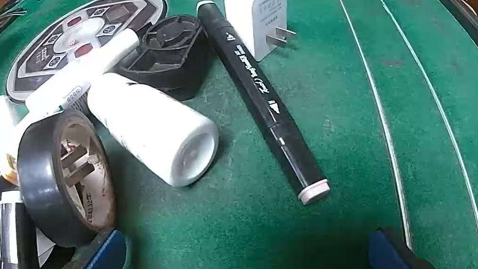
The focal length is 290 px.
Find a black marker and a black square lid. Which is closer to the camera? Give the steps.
Black marker: pixel (263, 101), depth ≈ 13.7 cm
Black square lid: pixel (164, 53), depth ≈ 16.2 cm
Compare the depths: 13.7 < 16.2
Closer to the camera: black marker
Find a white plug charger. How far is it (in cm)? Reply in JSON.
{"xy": [258, 16], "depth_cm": 16.2}
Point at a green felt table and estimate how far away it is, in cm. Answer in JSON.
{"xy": [343, 157], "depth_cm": 13.9}
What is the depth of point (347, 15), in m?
0.22
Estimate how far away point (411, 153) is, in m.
0.14
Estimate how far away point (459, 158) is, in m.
0.13
